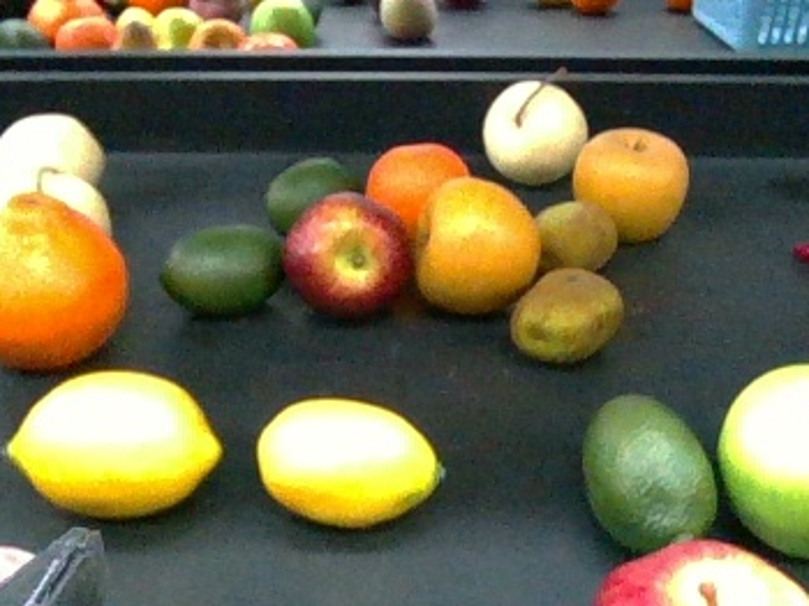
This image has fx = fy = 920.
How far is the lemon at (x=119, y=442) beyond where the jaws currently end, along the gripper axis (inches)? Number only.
10.6

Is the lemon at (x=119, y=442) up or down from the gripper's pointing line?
down

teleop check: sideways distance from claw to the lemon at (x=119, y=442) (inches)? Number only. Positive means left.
5.7

